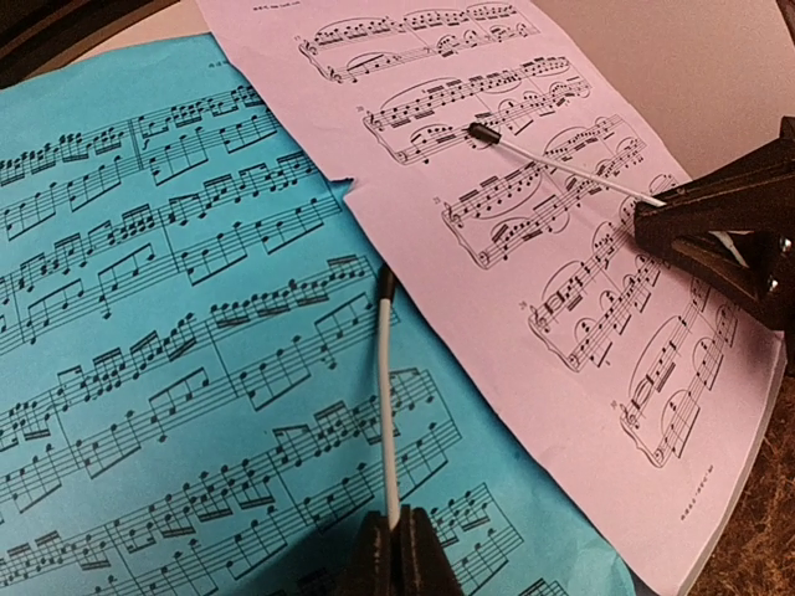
Operator: A tight bounding box around the pink page at (630, 378) must grow to also include the blue page at (191, 450). Which side edge has to be pushed outward, the left or right one?
Robot: Left.
Operator: Suppose the picture is spun 180°: on which side of the pink page at (630, 378) does the blue page at (191, 450) land, left or right?
Robot: Right.
